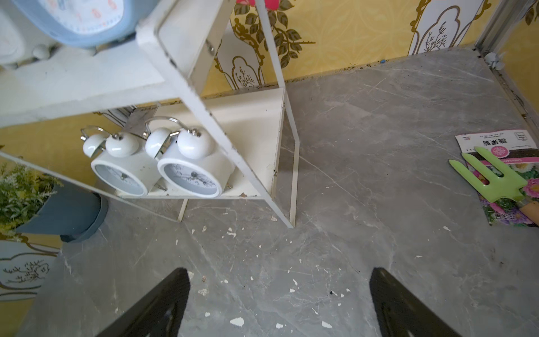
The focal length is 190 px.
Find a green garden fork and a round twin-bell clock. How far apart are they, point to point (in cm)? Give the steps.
Green garden fork: at (498, 183), depth ≈ 33.6 cm
Round twin-bell clock: at (195, 165), depth ≈ 21.3 cm
Gap in the image plane ≈ 48.7 cm
Depth gap = 33.6 − 21.3 = 12.3 cm
Distance = √(gap in the image plane² + depth gap²) = √(48.7² + 12.3²) = 50.2 cm
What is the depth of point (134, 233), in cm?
48.2
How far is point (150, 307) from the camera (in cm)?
6.9
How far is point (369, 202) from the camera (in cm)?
37.9
